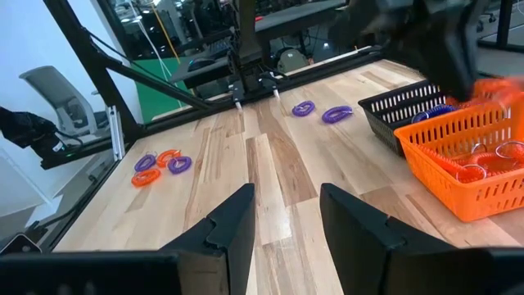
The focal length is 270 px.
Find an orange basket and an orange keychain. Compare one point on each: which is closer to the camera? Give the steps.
Orange basket: at (473, 125), depth ≈ 30.5 cm
Orange keychain: at (169, 154), depth ≈ 56.8 cm
Comparison: 30.5 < 56.8
Closer: orange basket
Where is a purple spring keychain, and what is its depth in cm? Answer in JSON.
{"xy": [337, 113], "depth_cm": 50.7}
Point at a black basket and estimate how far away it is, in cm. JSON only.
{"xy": [390, 107], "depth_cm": 40.4}
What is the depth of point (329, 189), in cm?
9.8
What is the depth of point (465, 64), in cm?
20.7
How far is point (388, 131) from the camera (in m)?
0.335
